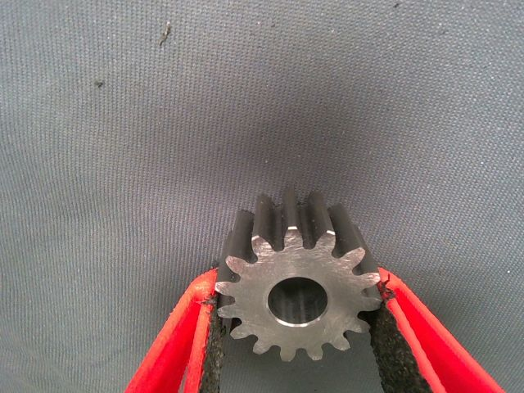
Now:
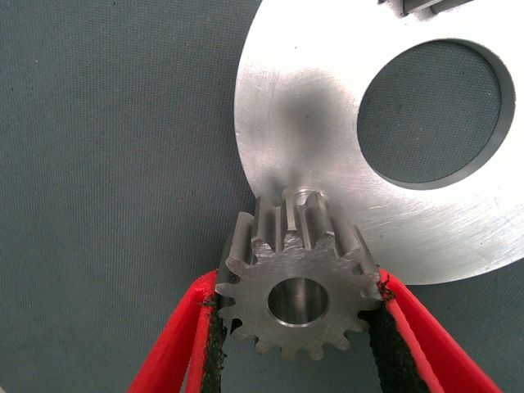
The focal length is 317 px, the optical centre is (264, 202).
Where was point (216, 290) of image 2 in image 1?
on the gripper
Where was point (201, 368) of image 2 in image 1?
on the gripper
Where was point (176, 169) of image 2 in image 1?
out of view
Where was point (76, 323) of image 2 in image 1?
out of view
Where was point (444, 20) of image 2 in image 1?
out of view
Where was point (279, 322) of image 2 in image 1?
moved
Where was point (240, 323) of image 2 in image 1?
on the gripper
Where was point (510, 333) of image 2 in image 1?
out of view
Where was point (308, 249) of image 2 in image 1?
moved
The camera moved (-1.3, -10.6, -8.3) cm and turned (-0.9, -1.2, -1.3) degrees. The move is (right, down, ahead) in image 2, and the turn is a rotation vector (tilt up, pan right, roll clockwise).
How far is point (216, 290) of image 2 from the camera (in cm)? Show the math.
Match in image 1: it moves with the camera, so can't triangulate
Depth: about 7.8 cm
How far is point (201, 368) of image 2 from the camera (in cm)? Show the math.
Match in image 1: it moves with the camera, so can't triangulate
Depth: about 6.3 cm
